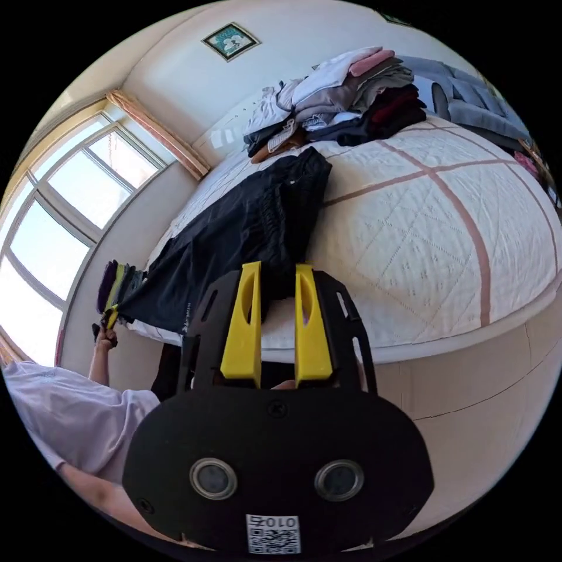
What's the camera depth reading for the point at (171, 201)?
around 1.367 metres

What's the camera depth reading for the point at (195, 166)?
around 1.501 metres

What's the camera depth reading for the point at (149, 198)?
around 1.176 metres

What's the camera depth reading for the point at (165, 387)?
around 0.374 metres

What's the camera depth reading for the point at (253, 170)?
around 0.519 metres

